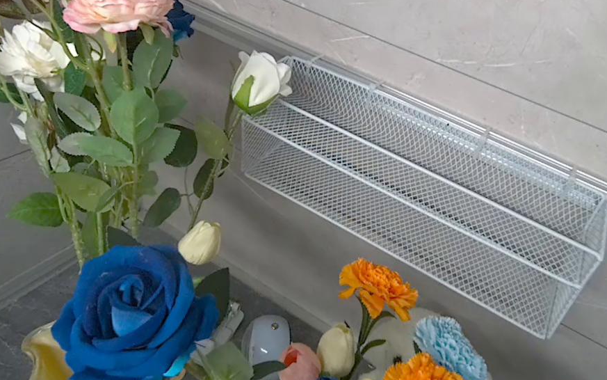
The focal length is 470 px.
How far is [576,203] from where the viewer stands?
0.490m

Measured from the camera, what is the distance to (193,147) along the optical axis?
484mm

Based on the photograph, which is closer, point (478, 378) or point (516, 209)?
point (478, 378)

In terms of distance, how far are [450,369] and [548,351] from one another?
1.136 ft

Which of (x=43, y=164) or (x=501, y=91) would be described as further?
(x=501, y=91)

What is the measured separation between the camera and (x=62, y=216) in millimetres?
486

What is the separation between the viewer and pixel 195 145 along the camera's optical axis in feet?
1.594

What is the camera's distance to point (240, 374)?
0.977ft

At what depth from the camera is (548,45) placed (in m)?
0.464

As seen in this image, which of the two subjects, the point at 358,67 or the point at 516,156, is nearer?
the point at 516,156

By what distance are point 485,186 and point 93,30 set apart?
0.433 m

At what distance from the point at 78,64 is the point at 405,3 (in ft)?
1.147

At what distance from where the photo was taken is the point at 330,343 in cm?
42.1

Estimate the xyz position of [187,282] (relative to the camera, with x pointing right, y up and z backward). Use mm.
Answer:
(-54, -42, -241)

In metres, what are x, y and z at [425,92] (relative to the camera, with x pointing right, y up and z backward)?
(0.157, 0.115, -0.573)

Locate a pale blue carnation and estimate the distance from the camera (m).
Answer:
(451, 340), 0.382 m

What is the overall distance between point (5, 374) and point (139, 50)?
0.529 metres

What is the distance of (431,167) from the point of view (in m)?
0.572
